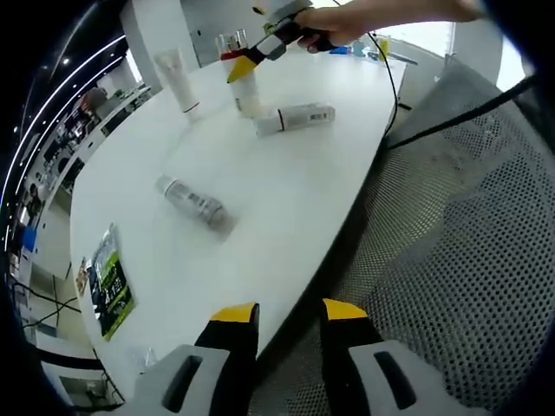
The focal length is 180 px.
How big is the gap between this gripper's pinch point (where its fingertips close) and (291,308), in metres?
0.025

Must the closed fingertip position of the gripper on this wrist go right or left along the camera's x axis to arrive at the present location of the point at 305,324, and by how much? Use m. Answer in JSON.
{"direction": "right", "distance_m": 0.019}

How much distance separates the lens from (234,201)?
0.633ft

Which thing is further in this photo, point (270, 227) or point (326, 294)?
point (270, 227)

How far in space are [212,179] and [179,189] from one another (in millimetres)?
49

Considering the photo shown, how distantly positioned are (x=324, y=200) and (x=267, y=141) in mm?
125

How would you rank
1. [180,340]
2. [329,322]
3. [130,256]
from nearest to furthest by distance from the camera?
[329,322]
[180,340]
[130,256]

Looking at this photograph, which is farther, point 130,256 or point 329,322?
point 130,256

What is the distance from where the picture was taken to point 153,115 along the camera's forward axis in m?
0.427

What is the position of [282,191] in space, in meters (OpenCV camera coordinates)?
(-0.004, -0.028, 0.191)

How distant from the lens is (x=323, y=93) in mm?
311

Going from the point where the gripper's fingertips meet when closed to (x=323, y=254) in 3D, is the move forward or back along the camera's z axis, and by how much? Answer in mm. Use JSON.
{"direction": "forward", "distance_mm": 30}

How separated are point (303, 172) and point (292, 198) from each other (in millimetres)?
37

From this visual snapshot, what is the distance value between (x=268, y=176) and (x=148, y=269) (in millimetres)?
181

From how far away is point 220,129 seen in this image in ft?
0.901

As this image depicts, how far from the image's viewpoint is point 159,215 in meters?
0.199

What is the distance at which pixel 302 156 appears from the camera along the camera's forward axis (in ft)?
0.705

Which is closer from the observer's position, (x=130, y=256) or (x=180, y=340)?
(x=180, y=340)

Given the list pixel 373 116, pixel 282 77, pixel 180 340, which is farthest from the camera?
pixel 282 77

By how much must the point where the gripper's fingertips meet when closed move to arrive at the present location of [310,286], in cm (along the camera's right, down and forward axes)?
(2.4, 0.6, 2.1)

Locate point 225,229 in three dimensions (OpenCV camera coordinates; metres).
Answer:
(-0.061, 0.010, 0.177)

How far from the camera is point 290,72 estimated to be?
0.417m

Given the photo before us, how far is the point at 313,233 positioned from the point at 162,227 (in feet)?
0.586

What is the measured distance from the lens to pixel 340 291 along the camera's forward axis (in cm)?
14.5

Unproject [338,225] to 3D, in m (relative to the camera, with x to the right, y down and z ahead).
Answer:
(0.049, 0.006, 0.165)

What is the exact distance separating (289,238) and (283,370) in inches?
4.68

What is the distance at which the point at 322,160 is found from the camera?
0.683ft
